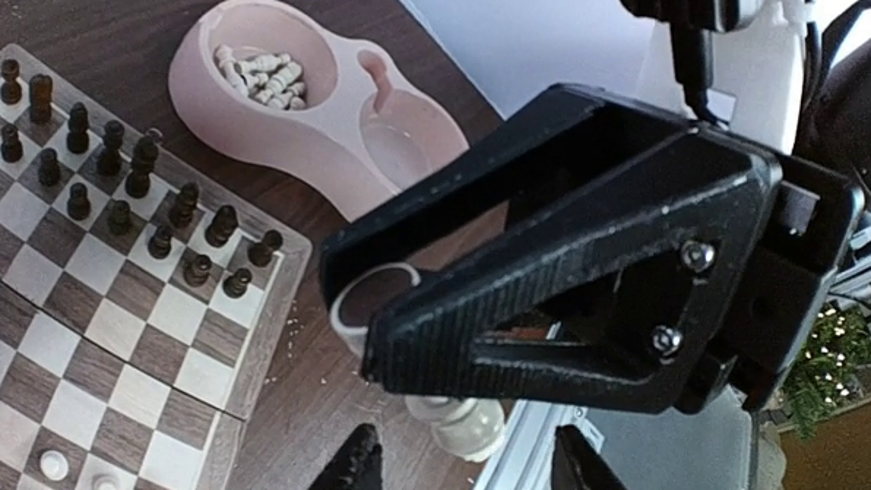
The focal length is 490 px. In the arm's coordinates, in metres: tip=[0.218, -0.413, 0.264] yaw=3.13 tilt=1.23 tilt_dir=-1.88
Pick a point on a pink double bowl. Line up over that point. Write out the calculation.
Pink double bowl: at (351, 127)
Going straight down, the gripper lands at: (465, 449)
Offset right in the image ≈ 0.029 m (measured parallel to the ground, though from here the point appears left of the landing spot)
Offset up in the image ≈ 0.278 m
Image right, in the arm's axes = (cos(yaw), sin(yaw)) = (cos(3.13), sin(3.13)) = (-1.000, 0.012)
Image up, in the arm's axes = (-sin(yaw), cos(yaw)) = (-0.012, -1.000)
Move = offset right · image right + offset up · image up = 0.029 · (-1.000, 0.012) + 0.278 · (-0.012, -1.000) = (-0.032, -0.278) m
Goal = tip + move = (0.218, -0.413) + (-0.032, -0.278) = (0.186, -0.691) m
Length of the move = √((-0.032)² + (-0.278)²) = 0.280 m
Lined up to begin with (within 0.02 m)? 0.280 ≥ 0.02, so no
